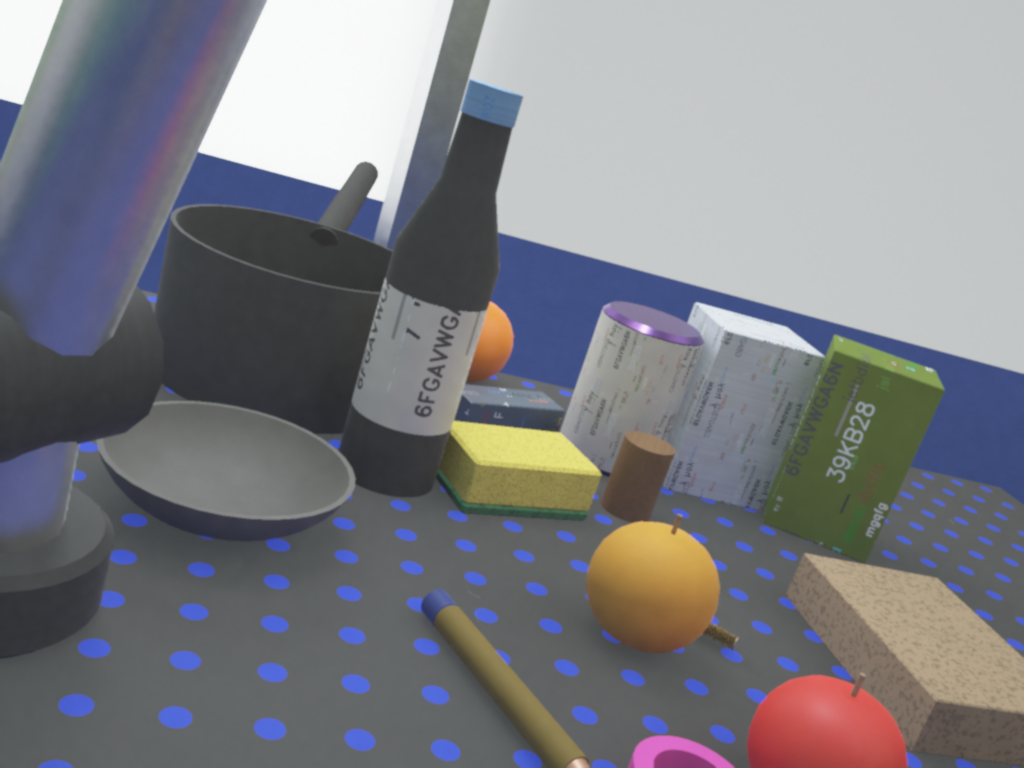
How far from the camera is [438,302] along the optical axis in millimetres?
552

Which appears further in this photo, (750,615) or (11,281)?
(750,615)

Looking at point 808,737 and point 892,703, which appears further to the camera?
point 892,703

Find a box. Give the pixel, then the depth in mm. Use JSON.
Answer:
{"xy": [918, 656], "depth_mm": 527}

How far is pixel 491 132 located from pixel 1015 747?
40.7 centimetres

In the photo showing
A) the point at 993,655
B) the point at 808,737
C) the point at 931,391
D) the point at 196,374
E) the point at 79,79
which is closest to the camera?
the point at 79,79

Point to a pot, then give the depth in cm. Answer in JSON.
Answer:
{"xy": [267, 314], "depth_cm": 60.0}

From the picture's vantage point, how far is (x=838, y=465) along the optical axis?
703mm

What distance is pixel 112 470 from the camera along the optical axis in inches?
18.16

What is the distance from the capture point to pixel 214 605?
17.28 inches

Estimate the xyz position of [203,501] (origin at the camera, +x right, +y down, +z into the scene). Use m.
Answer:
(-0.152, 0.058, 0.510)

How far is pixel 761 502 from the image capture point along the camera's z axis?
2.440 feet

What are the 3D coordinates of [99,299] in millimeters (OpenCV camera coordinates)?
(-137, -28, 342)

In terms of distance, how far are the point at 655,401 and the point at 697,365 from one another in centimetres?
4.8

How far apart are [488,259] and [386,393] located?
9.3 centimetres

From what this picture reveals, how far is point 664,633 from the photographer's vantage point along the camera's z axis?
1.587 ft

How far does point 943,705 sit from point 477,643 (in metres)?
0.228

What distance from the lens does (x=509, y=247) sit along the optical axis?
4.952m

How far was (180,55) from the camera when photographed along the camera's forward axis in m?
0.302
